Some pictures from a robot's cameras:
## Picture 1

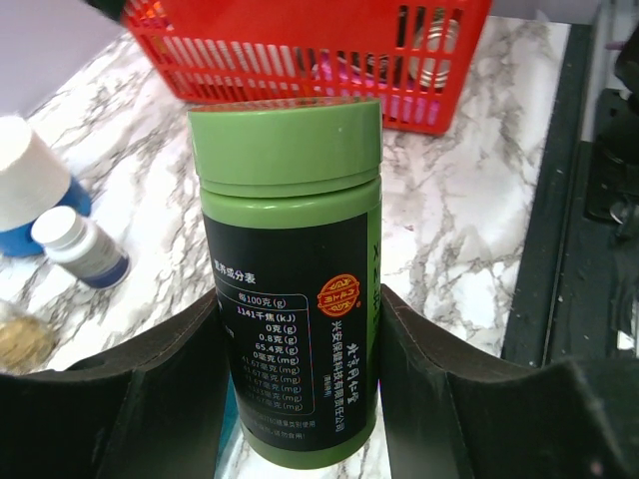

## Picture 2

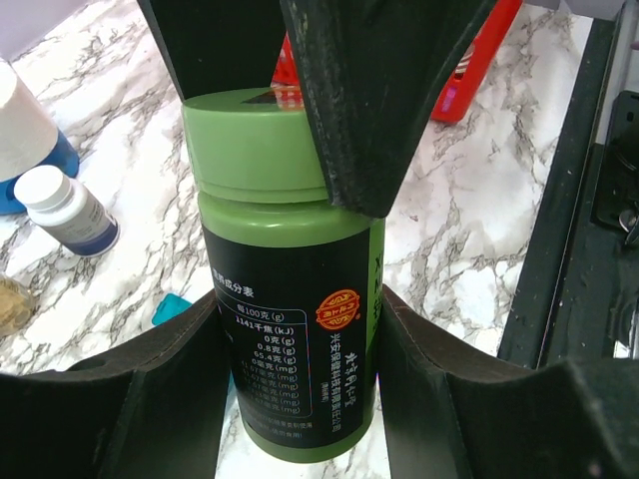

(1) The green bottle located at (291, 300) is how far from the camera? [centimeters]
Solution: 9.3
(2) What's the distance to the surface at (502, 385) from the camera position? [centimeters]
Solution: 4.3
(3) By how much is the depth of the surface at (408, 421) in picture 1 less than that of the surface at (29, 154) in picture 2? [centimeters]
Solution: 28.6
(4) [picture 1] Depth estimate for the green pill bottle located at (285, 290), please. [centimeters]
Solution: 9.5
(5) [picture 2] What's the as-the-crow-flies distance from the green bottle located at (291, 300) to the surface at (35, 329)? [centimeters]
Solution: 36.2
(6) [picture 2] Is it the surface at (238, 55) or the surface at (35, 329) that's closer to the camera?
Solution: surface at (238, 55)
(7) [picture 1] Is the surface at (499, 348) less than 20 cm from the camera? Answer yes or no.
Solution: No.
